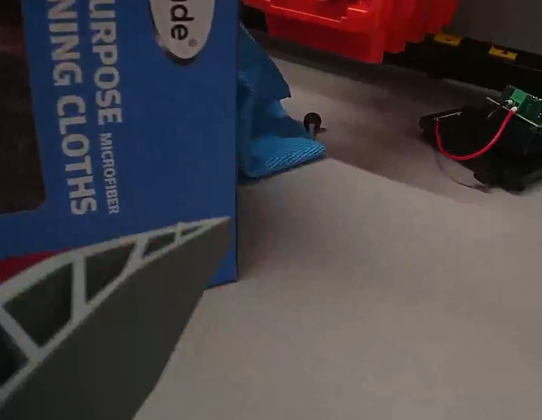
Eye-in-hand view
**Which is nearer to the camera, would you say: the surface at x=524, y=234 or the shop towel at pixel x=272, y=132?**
surface at x=524, y=234

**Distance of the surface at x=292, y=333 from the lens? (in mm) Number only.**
231

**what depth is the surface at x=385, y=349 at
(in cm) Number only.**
22.0

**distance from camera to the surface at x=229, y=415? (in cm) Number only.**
19.9

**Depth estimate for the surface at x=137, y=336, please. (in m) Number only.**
0.090

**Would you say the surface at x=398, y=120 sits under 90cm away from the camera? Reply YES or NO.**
YES

